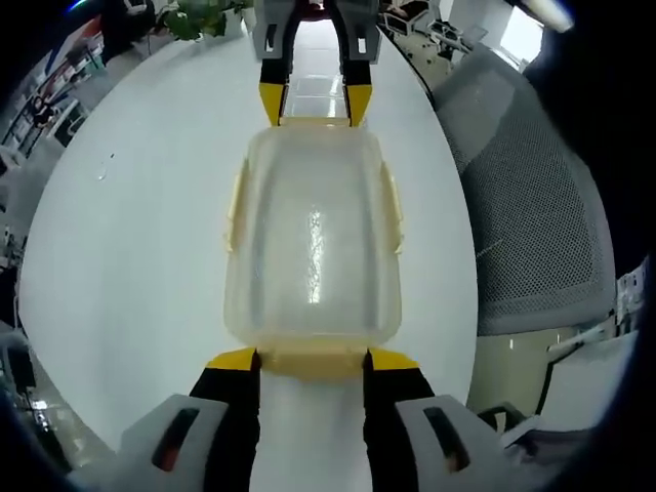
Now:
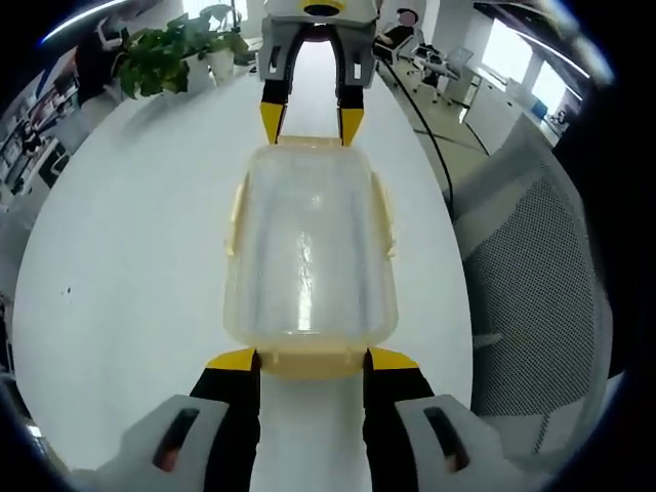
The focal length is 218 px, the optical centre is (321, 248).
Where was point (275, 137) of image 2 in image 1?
moved
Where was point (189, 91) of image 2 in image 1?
[225, 36]
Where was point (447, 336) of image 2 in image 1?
[429, 151]
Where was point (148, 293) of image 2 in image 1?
[200, 124]
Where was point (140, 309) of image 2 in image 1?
[191, 133]
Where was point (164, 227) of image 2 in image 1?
[219, 94]
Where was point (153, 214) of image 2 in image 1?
[208, 91]
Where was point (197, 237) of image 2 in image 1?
[246, 94]
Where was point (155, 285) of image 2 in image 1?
[208, 119]
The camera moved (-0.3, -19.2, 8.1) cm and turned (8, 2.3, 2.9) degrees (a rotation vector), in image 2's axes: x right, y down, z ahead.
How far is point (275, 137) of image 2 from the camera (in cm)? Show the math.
Match in image 1: it moved, so can't triangulate
Depth ≈ 18.9 cm
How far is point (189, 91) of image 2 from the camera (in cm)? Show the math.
Match in image 1: (225, 36)
Lens distortion: too large to triangulate
Depth ≈ 40.2 cm
